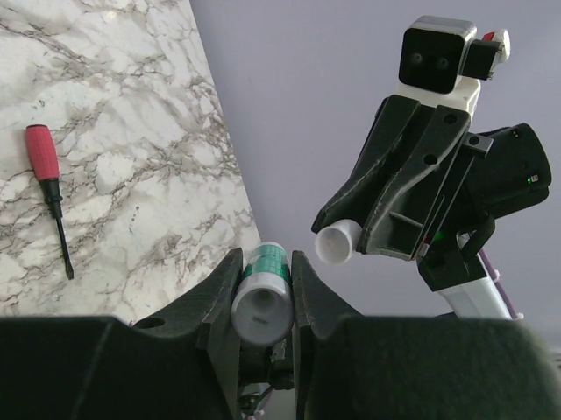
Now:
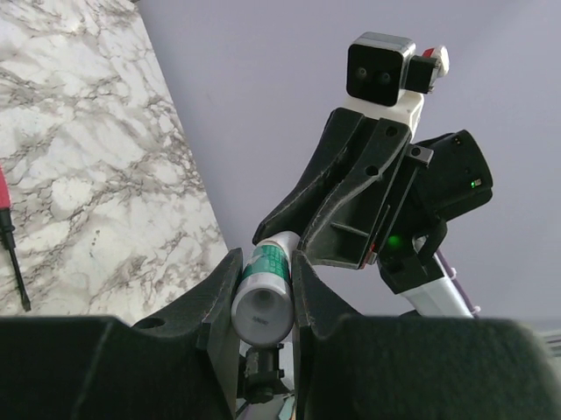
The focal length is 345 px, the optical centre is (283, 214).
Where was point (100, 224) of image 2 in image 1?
[140, 200]
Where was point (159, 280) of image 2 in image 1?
[192, 260]
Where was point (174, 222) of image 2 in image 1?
[210, 204]
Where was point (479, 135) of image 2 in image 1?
[535, 131]
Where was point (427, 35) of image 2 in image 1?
[486, 21]
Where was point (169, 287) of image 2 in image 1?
[202, 267]
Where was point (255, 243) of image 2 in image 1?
moved
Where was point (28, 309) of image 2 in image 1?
[71, 277]
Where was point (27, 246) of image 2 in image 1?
[72, 217]
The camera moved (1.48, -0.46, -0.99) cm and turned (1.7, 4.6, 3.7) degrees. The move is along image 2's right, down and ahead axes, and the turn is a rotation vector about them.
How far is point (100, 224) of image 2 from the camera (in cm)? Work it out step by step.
Match in image 1: (140, 200)
Lens distortion: small
With the camera's turn undone = (140, 200) rotated by (-1.7, -4.6, -3.7) degrees = (106, 220)
Parallax in x = 106 - 100 = 6 px, too small to triangulate
Depth by eye ≈ 48.0 cm
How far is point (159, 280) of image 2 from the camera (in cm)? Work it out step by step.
Match in image 1: (192, 260)
Lens distortion: small
With the camera's turn undone = (192, 260) rotated by (-1.7, -4.6, -3.7) degrees = (165, 279)
Parallax in x = 165 - 159 = 6 px, too small to triangulate
Depth by eye ≈ 57.1 cm
